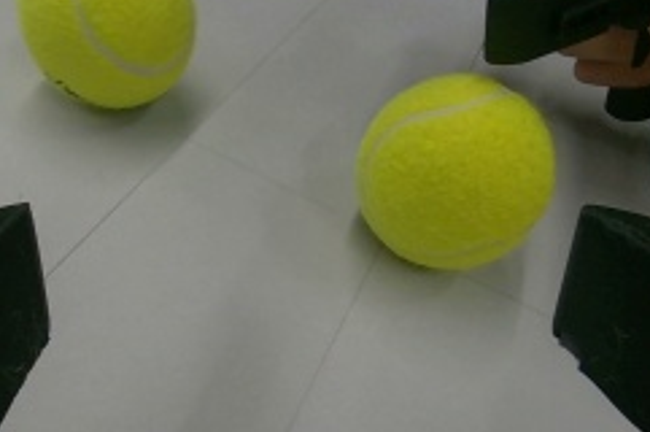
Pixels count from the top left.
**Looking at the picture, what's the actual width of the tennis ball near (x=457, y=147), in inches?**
Approximately 2.4 in

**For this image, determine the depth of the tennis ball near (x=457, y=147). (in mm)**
Approximately 178 mm

